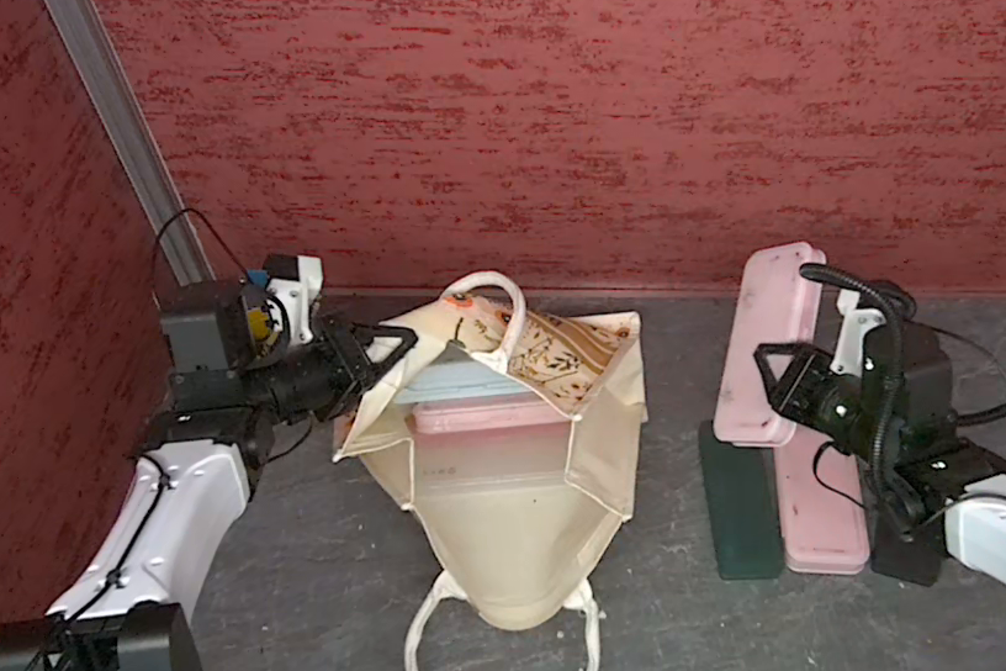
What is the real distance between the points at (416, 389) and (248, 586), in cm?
27.6
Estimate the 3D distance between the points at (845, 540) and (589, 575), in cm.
30.4
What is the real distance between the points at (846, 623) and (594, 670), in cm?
28.0
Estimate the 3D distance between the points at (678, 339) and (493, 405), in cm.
30.5
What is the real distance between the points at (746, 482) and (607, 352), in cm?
22.7
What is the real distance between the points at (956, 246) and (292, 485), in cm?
90.3
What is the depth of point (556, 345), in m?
0.89
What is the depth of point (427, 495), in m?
0.99
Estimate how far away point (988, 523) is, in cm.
60.1
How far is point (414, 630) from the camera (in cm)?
82.8
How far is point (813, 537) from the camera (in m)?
0.97
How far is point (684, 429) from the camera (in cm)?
109.0
